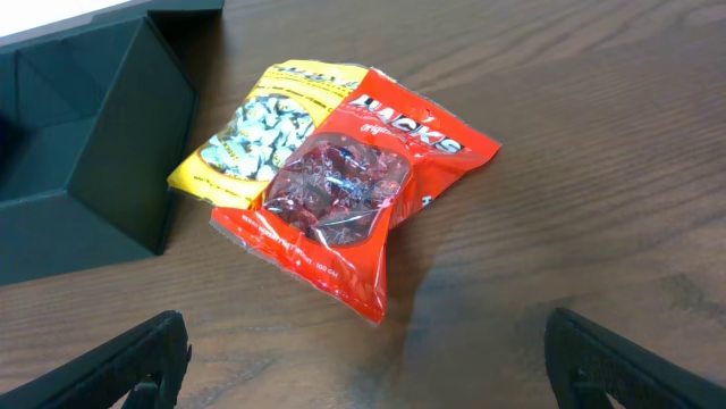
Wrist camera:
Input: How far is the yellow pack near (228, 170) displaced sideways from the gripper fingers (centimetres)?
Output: Left 9 cm.
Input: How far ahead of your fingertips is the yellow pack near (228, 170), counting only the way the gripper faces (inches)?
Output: About 7 in.
